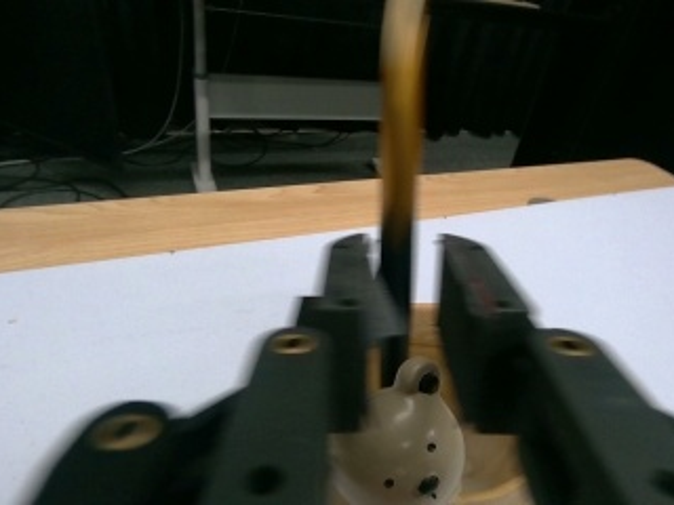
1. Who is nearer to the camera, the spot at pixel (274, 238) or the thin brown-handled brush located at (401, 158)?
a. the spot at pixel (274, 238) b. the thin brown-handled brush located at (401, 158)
b
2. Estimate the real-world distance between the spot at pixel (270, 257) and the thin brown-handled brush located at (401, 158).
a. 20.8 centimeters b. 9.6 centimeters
a
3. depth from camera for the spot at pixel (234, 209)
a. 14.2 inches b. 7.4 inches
a
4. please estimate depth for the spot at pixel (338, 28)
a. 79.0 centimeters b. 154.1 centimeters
b
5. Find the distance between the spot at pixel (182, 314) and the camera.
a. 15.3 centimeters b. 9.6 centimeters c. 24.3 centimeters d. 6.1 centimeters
c
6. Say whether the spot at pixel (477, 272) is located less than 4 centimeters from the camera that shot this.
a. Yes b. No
b
